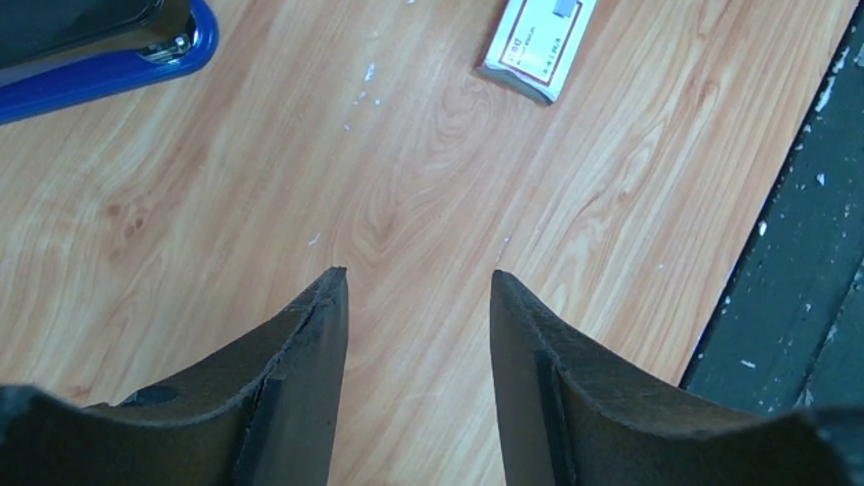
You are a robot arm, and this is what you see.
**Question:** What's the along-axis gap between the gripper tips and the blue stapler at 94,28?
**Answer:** 88mm.

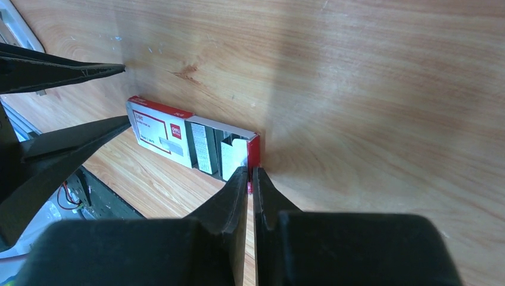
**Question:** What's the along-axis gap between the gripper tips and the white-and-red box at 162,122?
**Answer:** 40mm.

